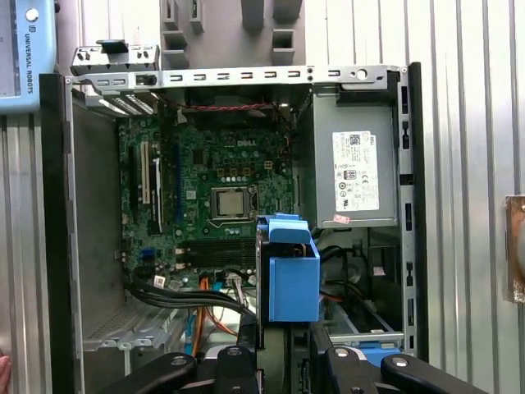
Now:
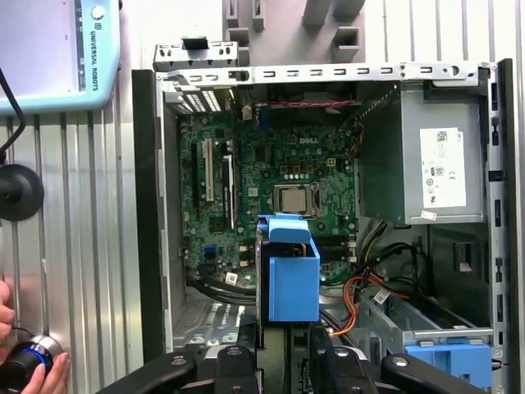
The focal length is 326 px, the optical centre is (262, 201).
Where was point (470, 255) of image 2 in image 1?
[384, 259]
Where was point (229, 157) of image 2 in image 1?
[157, 160]
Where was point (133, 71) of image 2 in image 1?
[40, 75]
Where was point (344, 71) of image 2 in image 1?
[251, 74]
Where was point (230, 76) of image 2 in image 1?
[137, 80]
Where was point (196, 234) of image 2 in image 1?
[134, 236]
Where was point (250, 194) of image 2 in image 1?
[188, 196]
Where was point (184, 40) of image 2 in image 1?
[102, 44]
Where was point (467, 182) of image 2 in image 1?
[381, 186]
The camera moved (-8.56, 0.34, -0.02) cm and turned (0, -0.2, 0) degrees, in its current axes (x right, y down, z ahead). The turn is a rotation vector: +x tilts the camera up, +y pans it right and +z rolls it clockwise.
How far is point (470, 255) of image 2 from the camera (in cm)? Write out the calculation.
In image 1: (384, 259)
Lens distortion: small
Without the rotation = (384, 259) rotated by (0, 0.2, 0) degrees = (385, 259)
Disparity in x = 385 − 470 = -85 px
Pixels from centre = 385 − 262 = 123 px
Depth = (focal length × move right − pixels from centre × move ahead) ÷ disparity = (326 × (-8.56) − 123 × (-0.02)) ÷ (-85) = (-2790.56 − (-2.46)) ÷ (-85) = -2788.1 ÷ (-85) = 32.8 cm
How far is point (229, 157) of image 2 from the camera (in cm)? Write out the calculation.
In image 1: (157, 160)
Lens distortion: small
Without the rotation = (157, 160) rotated by (0, 0.2, 0) degrees = (158, 160)
Disparity in x = 158 − 229 = -71 px
Pixels from centre = 158 − 262 = -104 px
Depth = (focal length × move right − pixels from centre × move ahead) ÷ disparity = (326 × (-8.56) − (-104) × (-0.02)) ÷ (-71) = (-2790.56 − 2.08) ÷ (-71) = -2792.64 ÷ (-71) = 39.3 cm
